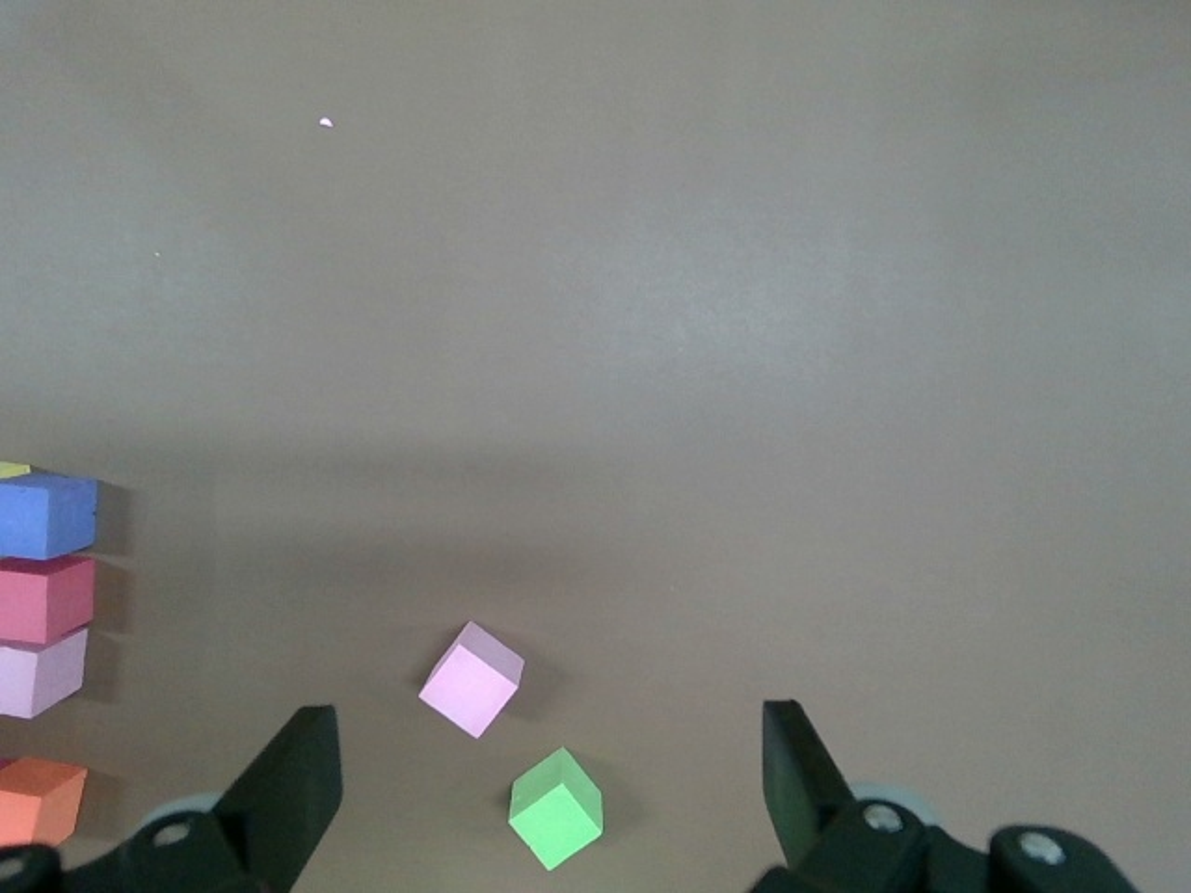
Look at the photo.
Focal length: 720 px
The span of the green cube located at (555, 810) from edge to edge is 0.078 m.
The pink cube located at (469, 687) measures 0.065 m across.
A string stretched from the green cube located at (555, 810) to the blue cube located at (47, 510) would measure 0.494 m.
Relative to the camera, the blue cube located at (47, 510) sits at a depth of 0.590 m.
